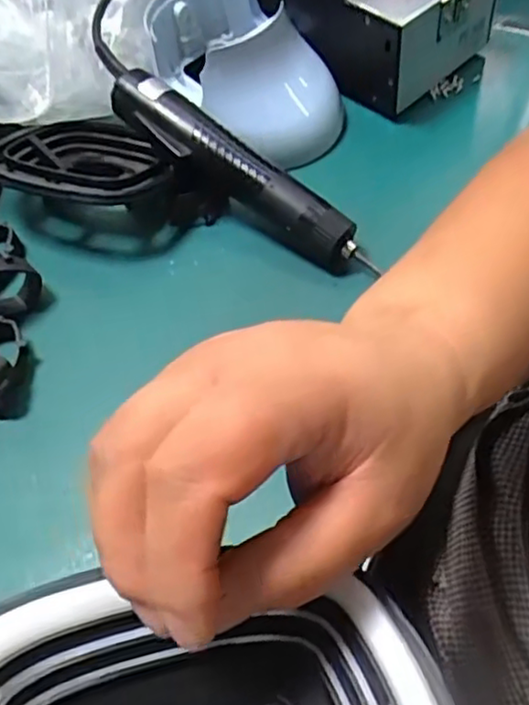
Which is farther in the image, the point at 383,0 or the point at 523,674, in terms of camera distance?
the point at 383,0

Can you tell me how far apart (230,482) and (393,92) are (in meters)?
0.44

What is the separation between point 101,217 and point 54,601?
35.1 centimetres

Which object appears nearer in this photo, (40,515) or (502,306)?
(502,306)

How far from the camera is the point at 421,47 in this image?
19.53 inches

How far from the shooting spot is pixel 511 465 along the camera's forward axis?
0.36m

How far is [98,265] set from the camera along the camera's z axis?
0.49 metres

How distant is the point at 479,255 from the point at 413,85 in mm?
306

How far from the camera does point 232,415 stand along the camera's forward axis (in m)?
0.16

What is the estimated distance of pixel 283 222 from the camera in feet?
1.47

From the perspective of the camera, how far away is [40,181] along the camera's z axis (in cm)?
45.8

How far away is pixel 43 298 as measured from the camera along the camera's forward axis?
470 millimetres

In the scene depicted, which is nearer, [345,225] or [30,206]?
[345,225]

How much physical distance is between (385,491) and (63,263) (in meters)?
0.37

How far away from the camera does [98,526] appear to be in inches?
6.61

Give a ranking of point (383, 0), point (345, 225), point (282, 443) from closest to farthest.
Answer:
1. point (282, 443)
2. point (345, 225)
3. point (383, 0)

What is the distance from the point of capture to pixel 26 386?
17.11 inches

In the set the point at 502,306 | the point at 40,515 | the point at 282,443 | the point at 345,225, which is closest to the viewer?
the point at 282,443

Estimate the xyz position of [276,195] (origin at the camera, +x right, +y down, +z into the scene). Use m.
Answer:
(0.009, -0.104, 0.445)

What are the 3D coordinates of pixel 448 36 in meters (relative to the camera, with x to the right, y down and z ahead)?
(0.143, -0.246, 0.512)

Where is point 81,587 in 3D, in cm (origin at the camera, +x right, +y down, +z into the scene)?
(-5.2, 6.7, 19.4)

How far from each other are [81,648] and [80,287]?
32.4 cm

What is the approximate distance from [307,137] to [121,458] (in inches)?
16.20
